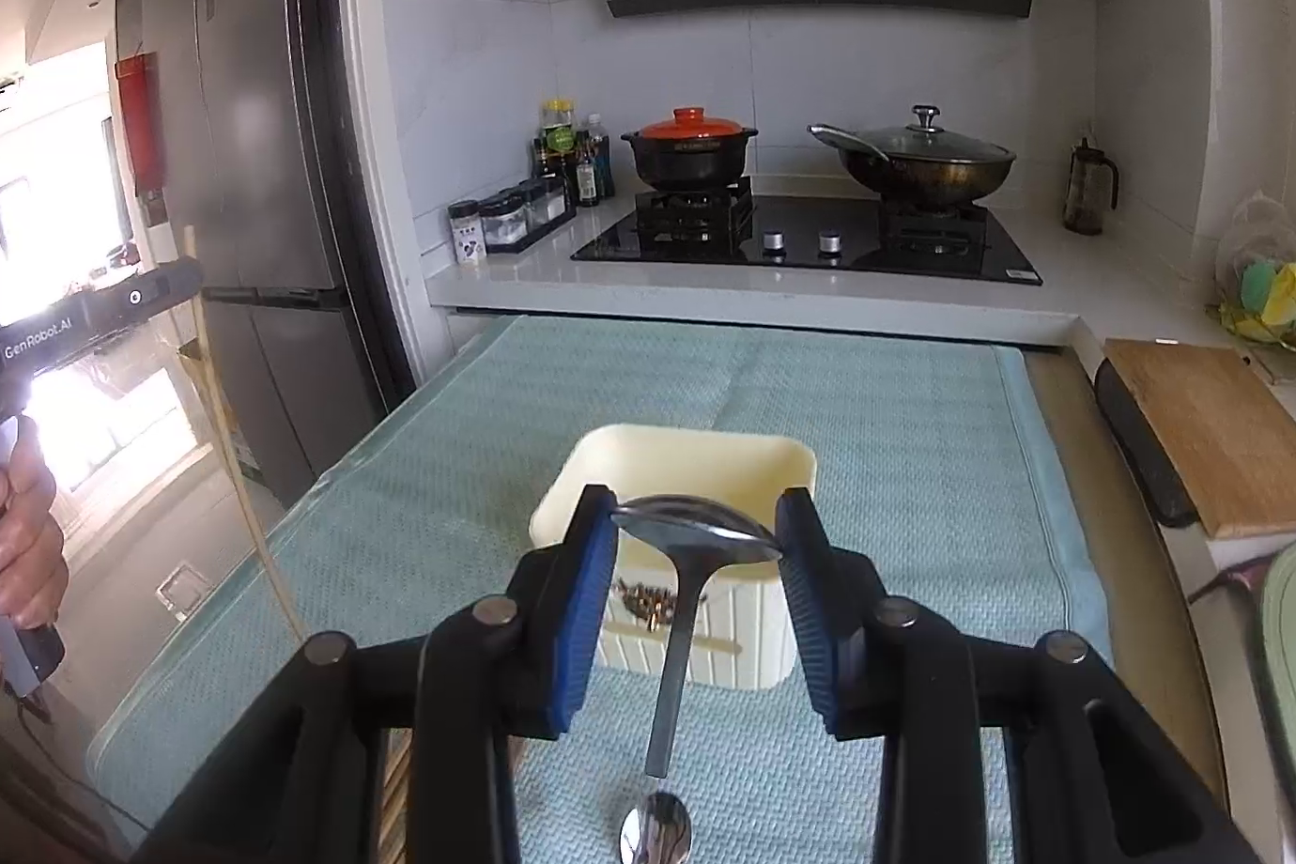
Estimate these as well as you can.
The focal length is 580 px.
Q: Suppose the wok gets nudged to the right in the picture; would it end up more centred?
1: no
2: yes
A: 1
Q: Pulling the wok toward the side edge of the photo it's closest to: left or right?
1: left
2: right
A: 2
